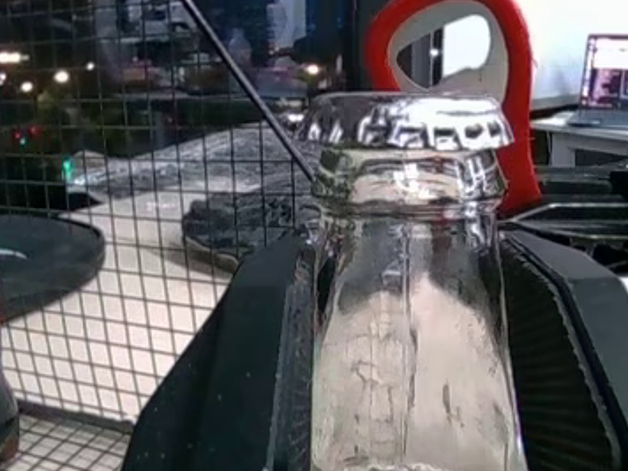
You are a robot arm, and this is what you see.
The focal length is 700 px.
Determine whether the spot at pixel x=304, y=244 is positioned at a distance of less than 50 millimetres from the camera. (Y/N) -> N
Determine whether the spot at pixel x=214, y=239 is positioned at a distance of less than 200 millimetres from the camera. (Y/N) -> N
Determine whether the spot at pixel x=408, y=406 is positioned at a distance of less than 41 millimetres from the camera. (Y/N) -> N
